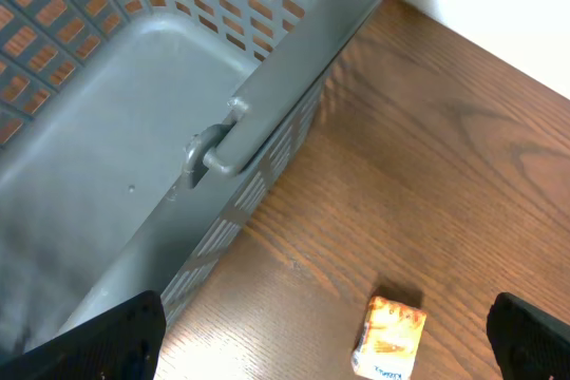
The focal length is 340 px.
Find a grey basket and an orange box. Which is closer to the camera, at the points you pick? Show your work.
Grey basket: pixel (122, 198), depth ≈ 35.9 cm
Orange box: pixel (382, 358), depth ≈ 32.1 cm
Comparison: 32.1 < 35.9
Closer: orange box
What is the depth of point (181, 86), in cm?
38.9
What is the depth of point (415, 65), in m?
0.419
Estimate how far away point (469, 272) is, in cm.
37.4
